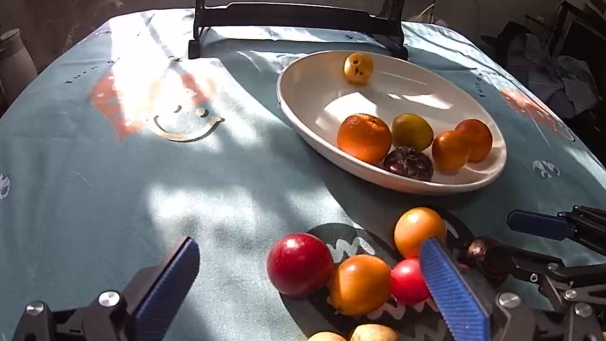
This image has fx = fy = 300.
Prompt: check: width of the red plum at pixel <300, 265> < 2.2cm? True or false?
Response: false

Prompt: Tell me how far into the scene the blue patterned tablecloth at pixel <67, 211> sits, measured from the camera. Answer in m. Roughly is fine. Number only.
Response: 0.17

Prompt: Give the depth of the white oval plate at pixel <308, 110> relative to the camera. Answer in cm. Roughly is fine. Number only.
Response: 31

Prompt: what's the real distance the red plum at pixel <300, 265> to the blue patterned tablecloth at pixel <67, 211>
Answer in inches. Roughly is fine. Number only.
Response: 7

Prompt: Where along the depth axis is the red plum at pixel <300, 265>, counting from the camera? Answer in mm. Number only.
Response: 154

